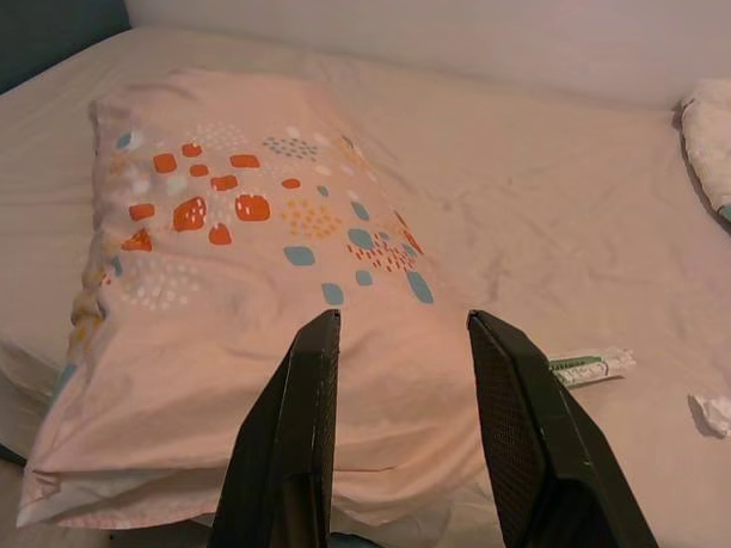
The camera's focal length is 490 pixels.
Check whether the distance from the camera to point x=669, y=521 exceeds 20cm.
Yes.
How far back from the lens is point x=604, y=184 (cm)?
About 80.0cm.
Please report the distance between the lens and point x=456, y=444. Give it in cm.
About 45.7cm.
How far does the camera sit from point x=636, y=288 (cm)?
About 62.6cm.
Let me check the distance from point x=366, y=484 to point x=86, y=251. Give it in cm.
About 45.4cm.
